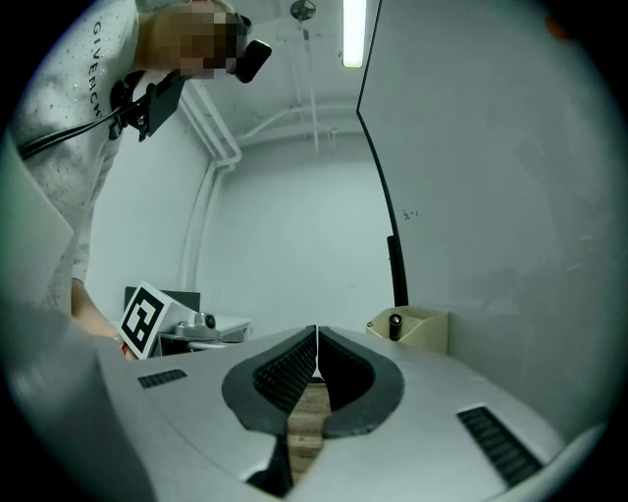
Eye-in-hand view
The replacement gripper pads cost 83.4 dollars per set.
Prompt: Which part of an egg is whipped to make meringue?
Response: The egg white

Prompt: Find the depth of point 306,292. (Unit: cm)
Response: Around 159.1 cm.

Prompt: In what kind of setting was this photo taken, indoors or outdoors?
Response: Indoors, in a room

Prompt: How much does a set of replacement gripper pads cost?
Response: A set of replacement gripper pads costs 83.4 dollars.

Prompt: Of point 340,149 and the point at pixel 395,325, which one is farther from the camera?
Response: Point 340,149.

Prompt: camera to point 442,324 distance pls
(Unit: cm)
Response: Around 16.3 cm.

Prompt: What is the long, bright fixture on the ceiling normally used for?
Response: Lighting the room

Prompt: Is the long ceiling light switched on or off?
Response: On

